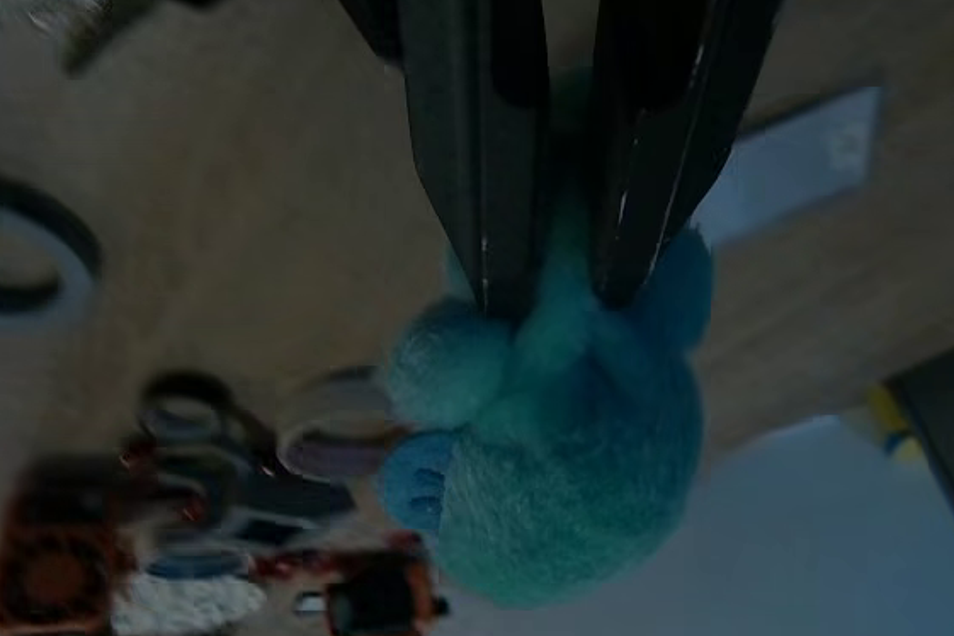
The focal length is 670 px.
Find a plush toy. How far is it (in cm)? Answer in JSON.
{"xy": [553, 463], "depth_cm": 9.5}
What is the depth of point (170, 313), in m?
0.280
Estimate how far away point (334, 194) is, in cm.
24.0
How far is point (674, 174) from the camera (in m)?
0.073
